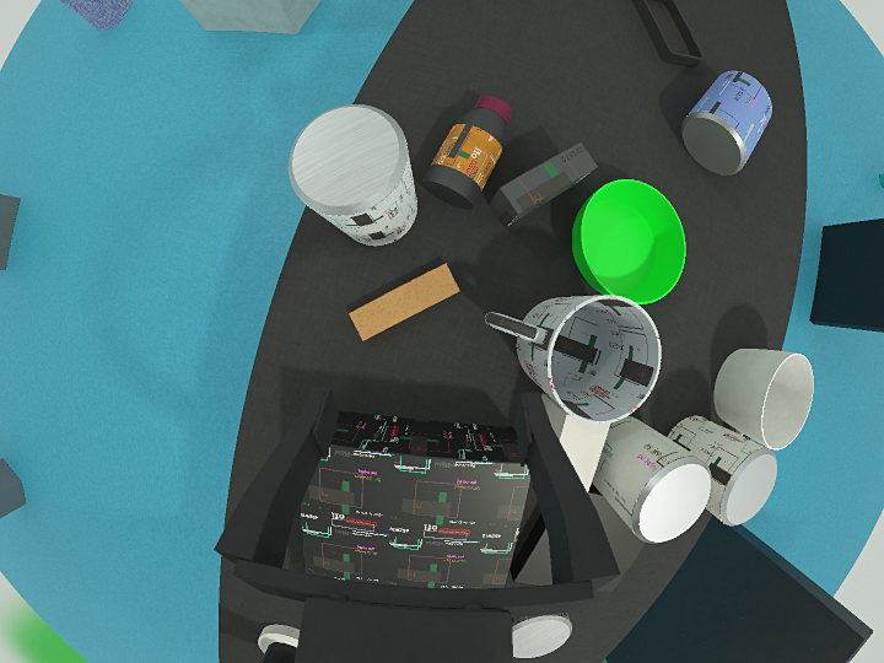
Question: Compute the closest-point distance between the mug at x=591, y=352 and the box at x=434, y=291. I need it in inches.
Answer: 1.3 in

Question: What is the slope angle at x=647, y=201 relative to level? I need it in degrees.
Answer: 80 degrees

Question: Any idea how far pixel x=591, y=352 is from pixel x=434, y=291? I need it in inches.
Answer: 5.8 in

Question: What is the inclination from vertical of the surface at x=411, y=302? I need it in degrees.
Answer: 90 degrees

